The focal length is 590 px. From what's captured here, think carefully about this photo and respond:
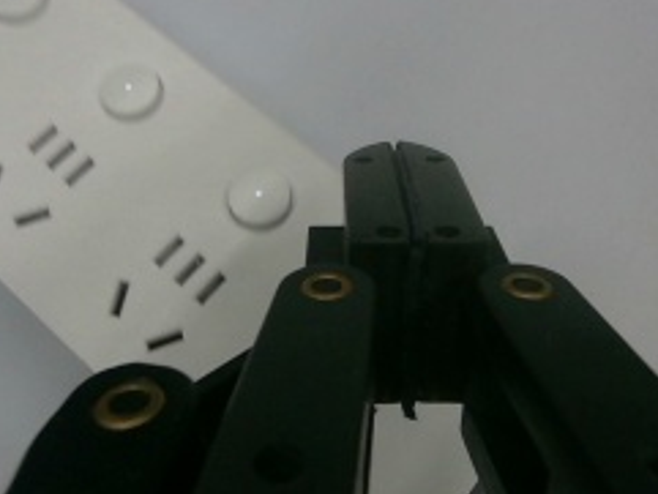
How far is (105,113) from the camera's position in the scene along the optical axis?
144 millimetres

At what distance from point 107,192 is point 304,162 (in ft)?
0.15

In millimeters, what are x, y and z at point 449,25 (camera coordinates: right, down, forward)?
(39, -71, 187)

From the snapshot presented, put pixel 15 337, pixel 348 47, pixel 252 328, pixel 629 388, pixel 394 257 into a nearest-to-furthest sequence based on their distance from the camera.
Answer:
pixel 629 388
pixel 394 257
pixel 252 328
pixel 15 337
pixel 348 47

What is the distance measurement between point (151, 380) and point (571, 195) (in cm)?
14.0

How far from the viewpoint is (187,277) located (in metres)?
0.13

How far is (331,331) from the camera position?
0.07 m

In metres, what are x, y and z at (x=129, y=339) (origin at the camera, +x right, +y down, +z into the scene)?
(-0.042, 0.019, 0.128)

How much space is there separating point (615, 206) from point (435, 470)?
9.7cm

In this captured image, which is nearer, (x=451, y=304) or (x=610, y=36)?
(x=451, y=304)

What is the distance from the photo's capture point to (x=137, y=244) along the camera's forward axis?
0.440 ft

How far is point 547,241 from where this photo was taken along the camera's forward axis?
0.542 feet

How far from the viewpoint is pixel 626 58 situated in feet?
0.60

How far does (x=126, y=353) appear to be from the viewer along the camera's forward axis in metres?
0.13

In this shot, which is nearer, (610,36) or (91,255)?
(91,255)

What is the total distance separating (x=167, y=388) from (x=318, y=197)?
0.08 m

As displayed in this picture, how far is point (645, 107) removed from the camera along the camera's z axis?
17.8 centimetres

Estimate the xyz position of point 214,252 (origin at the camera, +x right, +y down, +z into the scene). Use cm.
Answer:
(-2.5, 0.1, 13.4)

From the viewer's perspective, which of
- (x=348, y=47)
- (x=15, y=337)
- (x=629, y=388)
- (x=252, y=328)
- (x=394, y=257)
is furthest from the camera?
(x=348, y=47)

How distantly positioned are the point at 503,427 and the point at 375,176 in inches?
1.82

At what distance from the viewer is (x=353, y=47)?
7.25 inches

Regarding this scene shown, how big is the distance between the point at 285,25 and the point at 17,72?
7.9cm

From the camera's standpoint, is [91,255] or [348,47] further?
[348,47]
